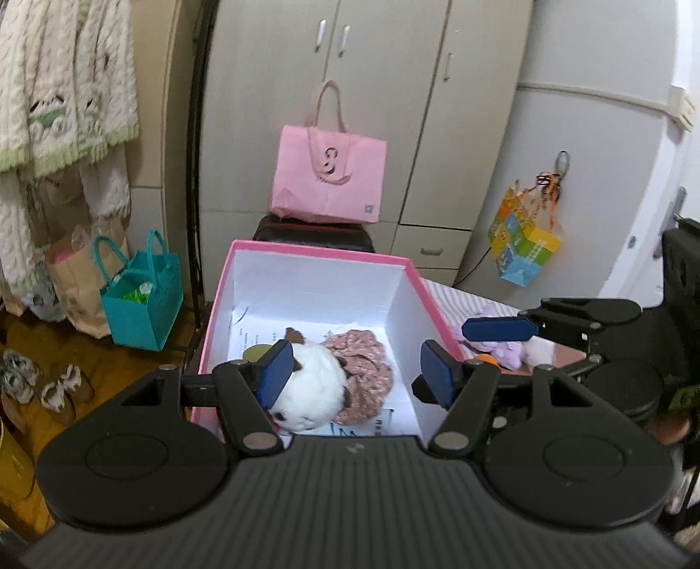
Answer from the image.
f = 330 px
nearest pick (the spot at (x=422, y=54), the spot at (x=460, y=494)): The spot at (x=460, y=494).
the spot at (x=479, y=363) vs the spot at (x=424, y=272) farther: The spot at (x=424, y=272).
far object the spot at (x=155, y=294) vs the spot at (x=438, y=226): The spot at (x=438, y=226).
